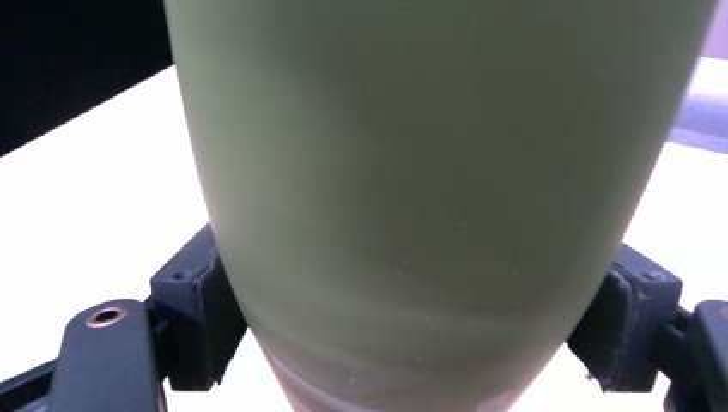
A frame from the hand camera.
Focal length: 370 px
1. please estimate depth for pixel column 704, row 146
140.7 centimeters
2. distance from camera to pixel column 277, row 100?
4.2 centimeters
3. Say the depth of pixel column 706, row 167.
35.8 centimeters
4. Tell which is farther away: pixel column 119, row 24 or pixel column 127, row 327.
Pixel column 119, row 24
